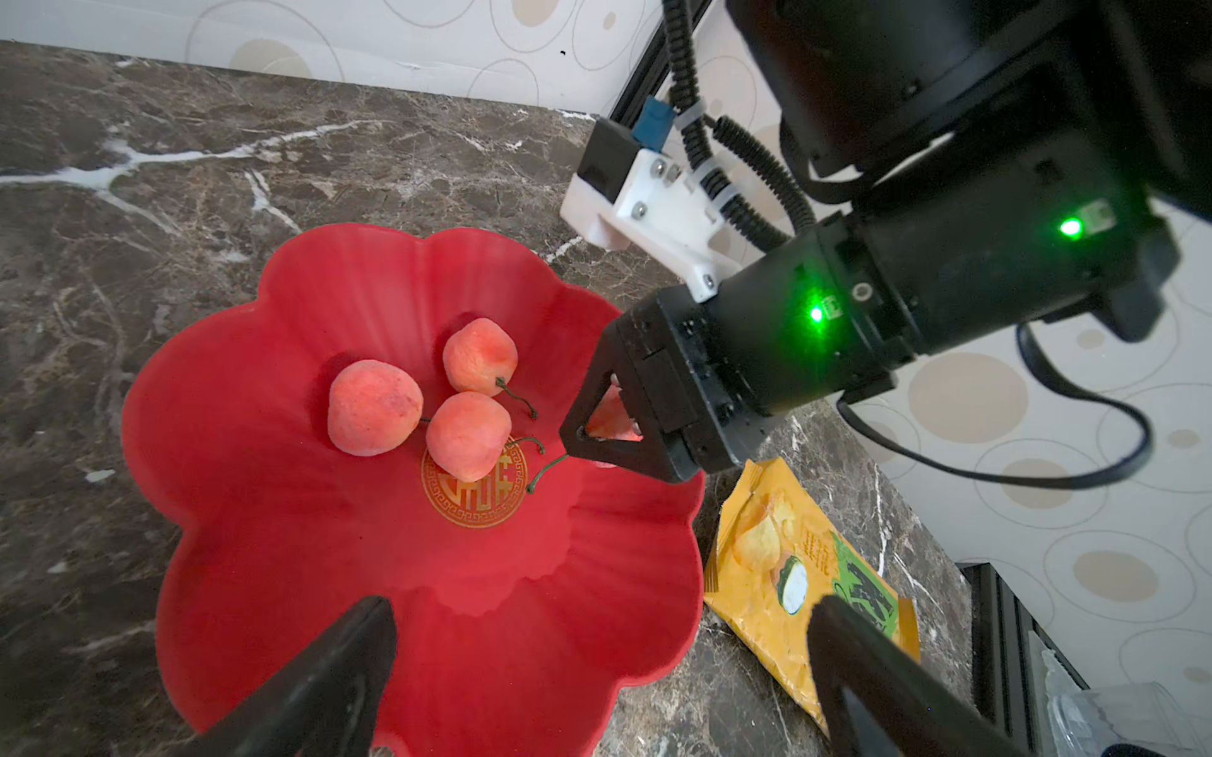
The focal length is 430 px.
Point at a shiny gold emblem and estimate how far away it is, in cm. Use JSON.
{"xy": [481, 503], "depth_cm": 23.2}
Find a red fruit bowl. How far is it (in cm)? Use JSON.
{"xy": [545, 592], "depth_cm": 22.2}
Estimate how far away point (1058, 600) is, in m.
0.493
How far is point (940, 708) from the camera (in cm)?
6.3
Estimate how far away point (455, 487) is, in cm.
22.9
